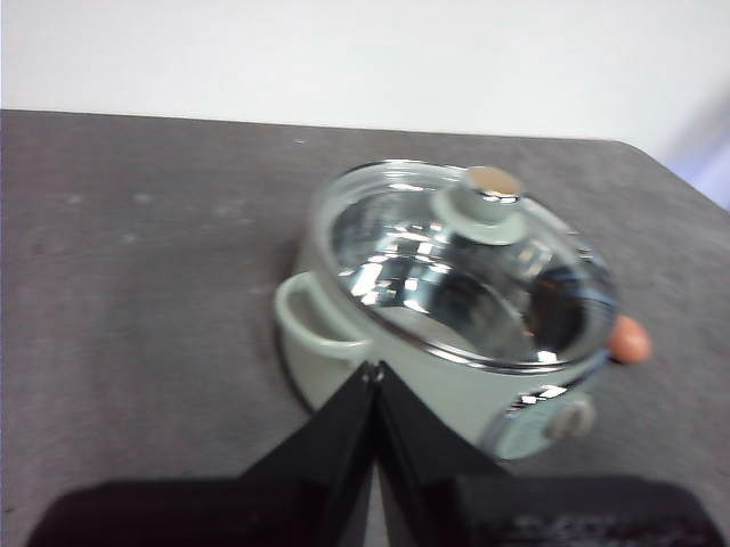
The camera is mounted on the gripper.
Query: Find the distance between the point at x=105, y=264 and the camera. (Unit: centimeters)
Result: 48.2
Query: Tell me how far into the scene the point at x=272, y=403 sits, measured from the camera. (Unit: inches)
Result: 16.2
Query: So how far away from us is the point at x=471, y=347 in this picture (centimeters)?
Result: 49.0
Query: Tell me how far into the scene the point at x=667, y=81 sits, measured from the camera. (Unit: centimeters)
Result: 104.4
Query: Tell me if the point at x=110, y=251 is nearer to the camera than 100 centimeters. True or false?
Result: true
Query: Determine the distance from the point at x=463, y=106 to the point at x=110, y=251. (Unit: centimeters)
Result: 63.6
